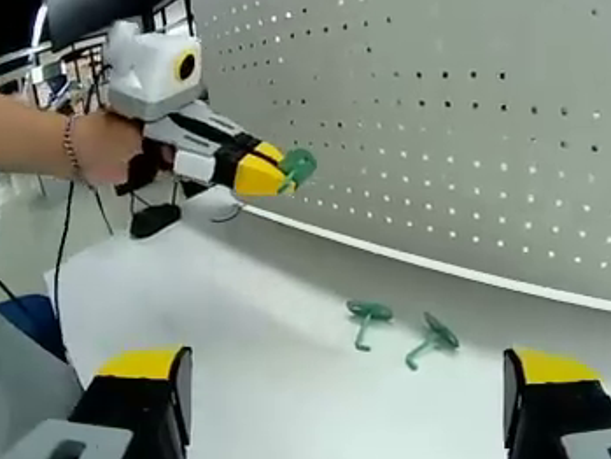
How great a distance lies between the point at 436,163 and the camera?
12.81 inches

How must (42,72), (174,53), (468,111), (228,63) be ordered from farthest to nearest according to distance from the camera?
(42,72) → (228,63) → (468,111) → (174,53)

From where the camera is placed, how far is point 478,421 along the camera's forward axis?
0.217m

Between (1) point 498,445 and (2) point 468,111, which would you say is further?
(2) point 468,111

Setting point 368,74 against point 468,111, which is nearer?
point 468,111

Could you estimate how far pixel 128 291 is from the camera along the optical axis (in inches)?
17.80

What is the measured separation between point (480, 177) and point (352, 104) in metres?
0.149

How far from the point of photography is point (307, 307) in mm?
374

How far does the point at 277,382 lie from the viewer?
0.293m

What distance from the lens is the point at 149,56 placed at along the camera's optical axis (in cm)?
24.6

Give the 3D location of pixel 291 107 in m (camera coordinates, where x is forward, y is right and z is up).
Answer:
(0.428, -0.018, 0.145)

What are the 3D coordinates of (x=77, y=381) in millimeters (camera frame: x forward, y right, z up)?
(326, -250, -173)

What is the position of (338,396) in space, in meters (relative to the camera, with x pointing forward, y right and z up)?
(0.270, 0.023, -0.132)

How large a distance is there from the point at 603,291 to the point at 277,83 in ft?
1.393

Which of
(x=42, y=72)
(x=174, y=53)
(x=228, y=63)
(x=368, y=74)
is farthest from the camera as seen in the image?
(x=42, y=72)

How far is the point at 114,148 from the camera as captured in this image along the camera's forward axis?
28.2 cm

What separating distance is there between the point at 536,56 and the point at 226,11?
39.4 centimetres

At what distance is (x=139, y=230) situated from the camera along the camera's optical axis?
1.940ft

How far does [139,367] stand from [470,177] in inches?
11.82

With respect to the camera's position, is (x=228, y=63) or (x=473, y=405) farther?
(x=228, y=63)

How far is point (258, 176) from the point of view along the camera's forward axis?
28.2cm

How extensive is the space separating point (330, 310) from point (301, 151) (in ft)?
0.537

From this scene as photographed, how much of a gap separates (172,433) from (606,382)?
0.293 metres
